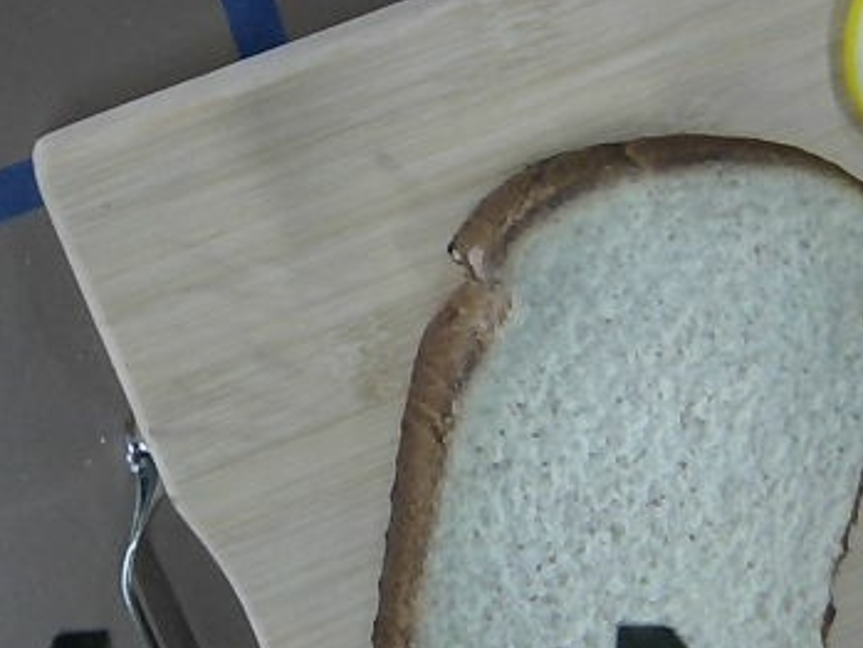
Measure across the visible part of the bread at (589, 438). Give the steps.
Real span ~ 10.2 cm
Endpoints: (403, 413), (862, 476)
Apparent span = sqrt((862 - 403)**2 + (476 - 413)**2) = 463 px
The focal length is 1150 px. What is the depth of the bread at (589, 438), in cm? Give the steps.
Distance from the camera = focal length * real span / apparent span = 1150 * 10.2 / 463 = 25.3 cm
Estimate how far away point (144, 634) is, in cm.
25.9
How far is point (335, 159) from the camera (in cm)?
21.6
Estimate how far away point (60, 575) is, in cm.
25.1
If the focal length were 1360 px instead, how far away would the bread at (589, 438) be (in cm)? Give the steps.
Distance from the camera = focal length * real span / apparent span = 1360 * 10.2 / 463 = 30.0 cm
